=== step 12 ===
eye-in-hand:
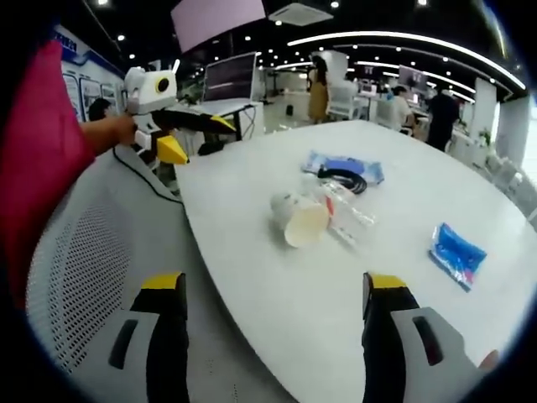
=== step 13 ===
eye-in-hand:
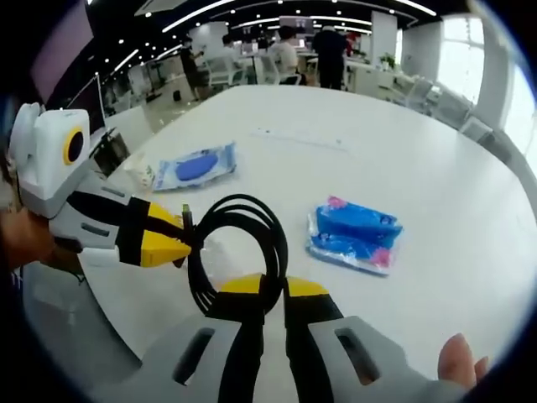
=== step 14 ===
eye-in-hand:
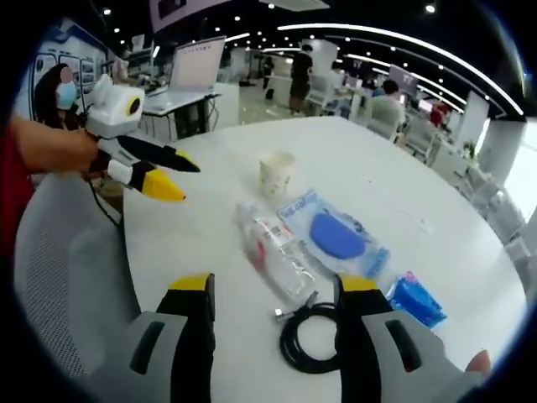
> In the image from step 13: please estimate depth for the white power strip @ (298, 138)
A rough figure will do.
Its depth is about 0.4 metres.
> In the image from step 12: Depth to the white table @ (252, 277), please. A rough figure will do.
Depth: 0.2 metres.
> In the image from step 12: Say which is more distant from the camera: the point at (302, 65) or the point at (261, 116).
The point at (302, 65).
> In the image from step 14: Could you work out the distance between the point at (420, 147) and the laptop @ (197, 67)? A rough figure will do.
Roughly 3.1 metres.
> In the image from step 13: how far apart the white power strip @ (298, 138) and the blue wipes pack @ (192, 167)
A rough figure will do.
Somewhere around 0.3 metres.
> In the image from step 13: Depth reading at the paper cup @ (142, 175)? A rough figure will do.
Roughly 0.3 metres from the viewpoint.
